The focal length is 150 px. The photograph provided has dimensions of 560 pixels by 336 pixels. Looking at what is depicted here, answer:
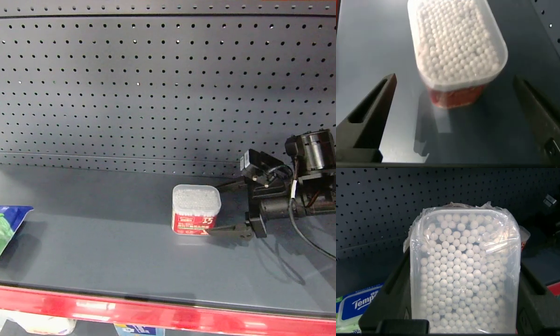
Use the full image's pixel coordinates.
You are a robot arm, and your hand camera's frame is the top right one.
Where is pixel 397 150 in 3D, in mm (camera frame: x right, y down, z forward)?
(-51, 67, 150)

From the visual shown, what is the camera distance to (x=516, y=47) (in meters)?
0.20

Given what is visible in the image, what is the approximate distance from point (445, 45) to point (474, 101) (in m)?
0.08

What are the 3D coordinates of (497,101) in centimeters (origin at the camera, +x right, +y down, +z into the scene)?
(5.6, 2.0, 17.3)

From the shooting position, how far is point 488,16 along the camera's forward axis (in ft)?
0.39

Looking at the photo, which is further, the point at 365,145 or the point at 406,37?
the point at 406,37

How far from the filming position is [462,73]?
0.10 meters

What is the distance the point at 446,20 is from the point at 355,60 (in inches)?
5.35

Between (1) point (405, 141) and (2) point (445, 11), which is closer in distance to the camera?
(2) point (445, 11)

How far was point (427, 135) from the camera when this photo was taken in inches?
6.14

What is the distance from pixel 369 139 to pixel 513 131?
13.8 centimetres

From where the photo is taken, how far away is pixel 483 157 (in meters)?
0.15

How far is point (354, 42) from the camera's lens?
0.20 meters

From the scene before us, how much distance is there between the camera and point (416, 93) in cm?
17.1

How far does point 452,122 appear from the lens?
0.16m

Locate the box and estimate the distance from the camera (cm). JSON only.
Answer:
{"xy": [457, 46], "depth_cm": 10.8}

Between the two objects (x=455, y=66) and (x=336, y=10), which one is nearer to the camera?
(x=455, y=66)
